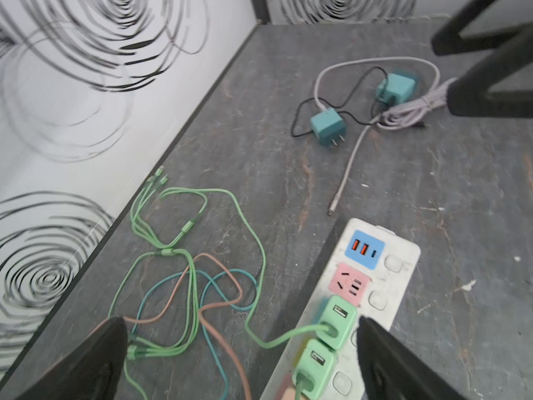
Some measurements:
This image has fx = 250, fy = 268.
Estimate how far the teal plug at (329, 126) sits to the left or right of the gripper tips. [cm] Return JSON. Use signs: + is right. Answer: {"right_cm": 14.3}
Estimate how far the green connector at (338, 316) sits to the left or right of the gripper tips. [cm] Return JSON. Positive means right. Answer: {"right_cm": 10.1}
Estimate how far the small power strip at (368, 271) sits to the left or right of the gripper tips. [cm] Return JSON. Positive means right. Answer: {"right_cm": 14.5}
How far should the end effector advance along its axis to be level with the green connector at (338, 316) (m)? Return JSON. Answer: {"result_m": 0.108}
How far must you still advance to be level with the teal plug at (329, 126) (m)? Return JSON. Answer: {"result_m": 0.326}
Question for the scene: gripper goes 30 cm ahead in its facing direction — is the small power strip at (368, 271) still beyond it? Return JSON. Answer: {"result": false}
